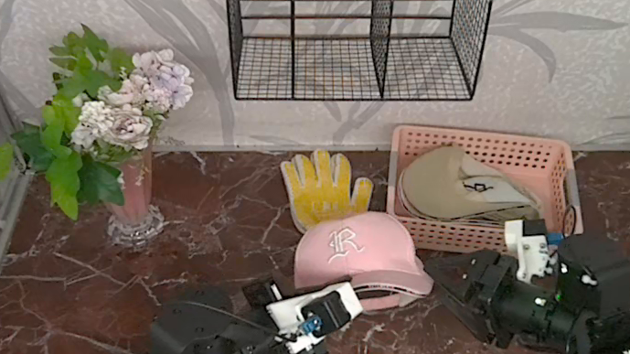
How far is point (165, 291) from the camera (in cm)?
104.8
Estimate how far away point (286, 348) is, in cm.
65.2
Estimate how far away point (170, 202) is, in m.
1.161
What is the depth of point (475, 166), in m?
1.169
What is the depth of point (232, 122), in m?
1.234
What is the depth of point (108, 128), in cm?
84.7
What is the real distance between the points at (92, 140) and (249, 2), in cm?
34.4
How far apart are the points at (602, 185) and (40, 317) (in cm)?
96.1
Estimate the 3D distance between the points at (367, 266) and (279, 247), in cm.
35.7
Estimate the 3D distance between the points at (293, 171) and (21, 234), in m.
0.471
